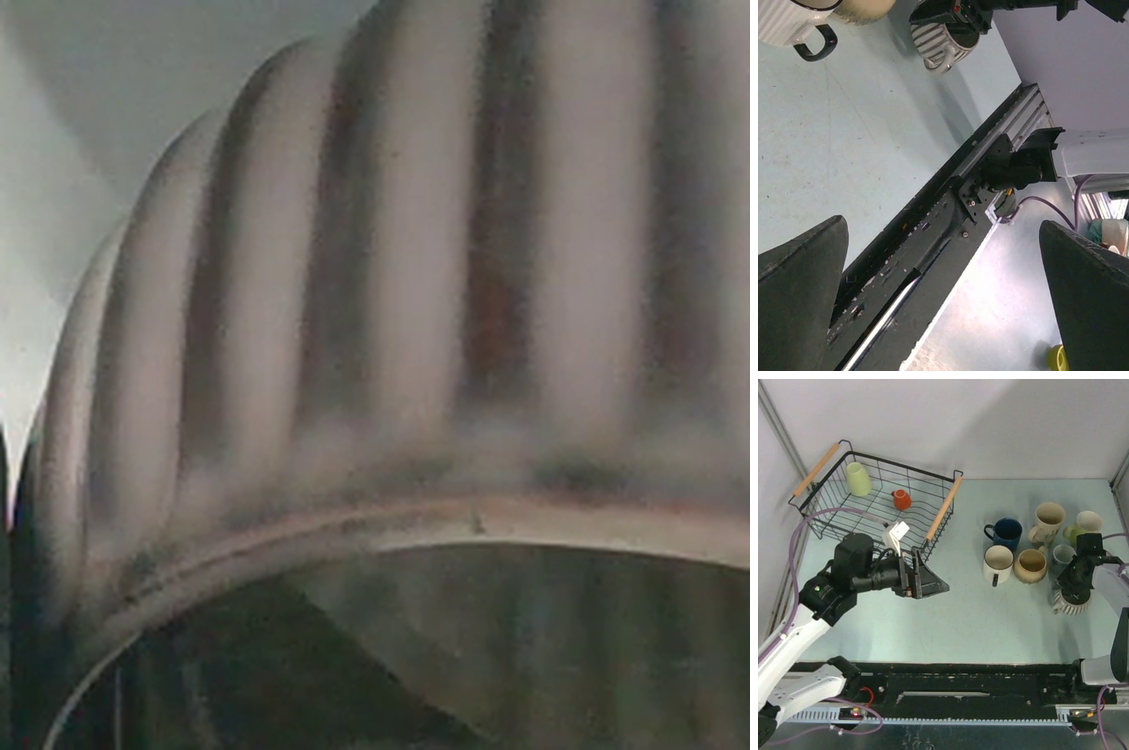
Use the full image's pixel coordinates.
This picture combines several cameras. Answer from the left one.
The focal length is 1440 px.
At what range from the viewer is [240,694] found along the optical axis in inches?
3.16

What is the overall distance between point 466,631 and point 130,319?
7.6cm

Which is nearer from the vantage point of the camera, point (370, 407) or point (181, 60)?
point (370, 407)

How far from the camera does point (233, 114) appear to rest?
109 mm

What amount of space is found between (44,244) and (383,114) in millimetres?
96

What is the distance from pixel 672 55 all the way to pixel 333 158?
22 mm

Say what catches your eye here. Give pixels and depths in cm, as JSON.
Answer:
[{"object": "striped cup", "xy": [668, 286], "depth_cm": 8.5}]

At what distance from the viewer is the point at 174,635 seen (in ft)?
0.298

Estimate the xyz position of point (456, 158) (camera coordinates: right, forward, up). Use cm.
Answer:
(0.5, 9.3, 1.4)

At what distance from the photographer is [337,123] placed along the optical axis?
98 millimetres

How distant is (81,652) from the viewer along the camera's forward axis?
0.094 m

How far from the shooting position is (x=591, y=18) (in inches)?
3.91

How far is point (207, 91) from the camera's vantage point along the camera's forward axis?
6.59 inches

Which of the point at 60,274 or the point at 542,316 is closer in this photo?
the point at 542,316

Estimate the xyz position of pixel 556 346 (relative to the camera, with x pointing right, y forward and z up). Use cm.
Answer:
(1.0, 8.4, 0.2)

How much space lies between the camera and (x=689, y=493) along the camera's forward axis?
0.080 m
